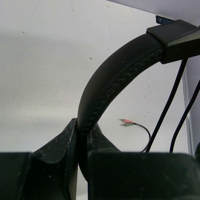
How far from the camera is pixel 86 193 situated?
1.630 feet

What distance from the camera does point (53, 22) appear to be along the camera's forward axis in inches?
20.78

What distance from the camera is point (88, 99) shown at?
105 mm

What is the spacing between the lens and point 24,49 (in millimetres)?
483

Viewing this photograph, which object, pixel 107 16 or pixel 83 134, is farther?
pixel 107 16

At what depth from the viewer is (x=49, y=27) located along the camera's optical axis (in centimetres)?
52.1

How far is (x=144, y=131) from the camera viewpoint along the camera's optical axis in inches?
23.93

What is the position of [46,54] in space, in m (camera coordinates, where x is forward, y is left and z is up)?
(0.506, 0.155, 0.132)

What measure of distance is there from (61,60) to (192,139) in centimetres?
58.2

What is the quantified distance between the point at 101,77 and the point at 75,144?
0.040m

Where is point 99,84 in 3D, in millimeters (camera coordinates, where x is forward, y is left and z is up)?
(101, 0, 9)

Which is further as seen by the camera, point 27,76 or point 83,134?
point 27,76

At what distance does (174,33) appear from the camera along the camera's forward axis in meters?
0.091

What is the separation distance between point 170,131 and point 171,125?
0.022 meters

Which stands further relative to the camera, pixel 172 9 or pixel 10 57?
pixel 172 9

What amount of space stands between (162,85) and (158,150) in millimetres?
235

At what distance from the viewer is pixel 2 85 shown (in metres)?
0.448
